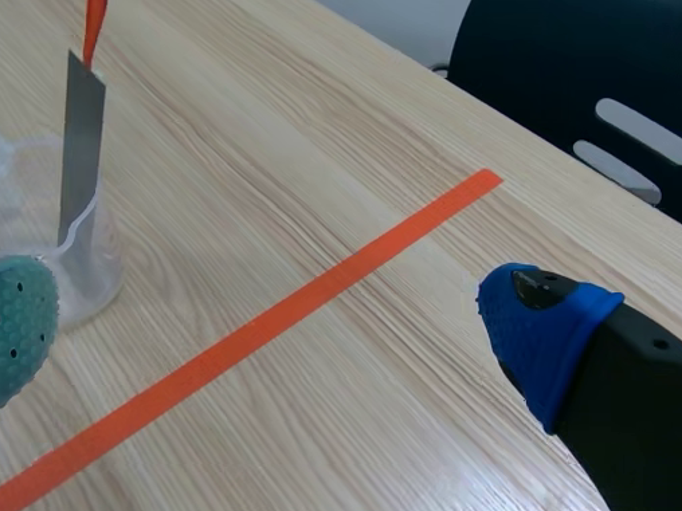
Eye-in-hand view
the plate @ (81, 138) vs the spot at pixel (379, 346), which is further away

The spot at pixel (379, 346), I'd say.

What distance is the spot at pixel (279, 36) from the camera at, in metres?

0.553 metres.

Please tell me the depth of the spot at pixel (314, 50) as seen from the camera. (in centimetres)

Roughly 53.9 centimetres.

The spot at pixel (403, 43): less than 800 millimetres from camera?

nope

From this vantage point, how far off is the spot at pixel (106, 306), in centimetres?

Roughly 34.3 centimetres.

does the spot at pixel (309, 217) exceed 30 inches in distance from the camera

nope

